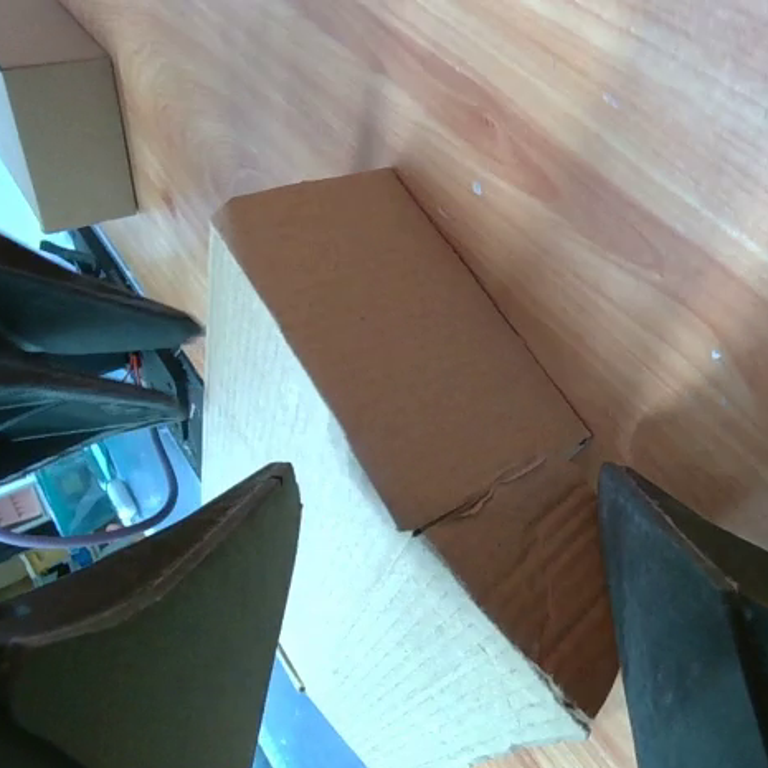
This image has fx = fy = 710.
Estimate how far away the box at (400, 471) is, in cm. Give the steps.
Actual span ≈ 14.0 cm
Edges: (264, 193), (533, 744)
Apparent span = √((533 - 264)² + (744 - 193)²) = 613 px
Depth = focal length · actual span / apparent span = 710 · 14.0 / 613 = 16.2 cm
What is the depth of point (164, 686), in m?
0.080
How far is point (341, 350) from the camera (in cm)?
15.8
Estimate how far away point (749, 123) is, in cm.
11.0
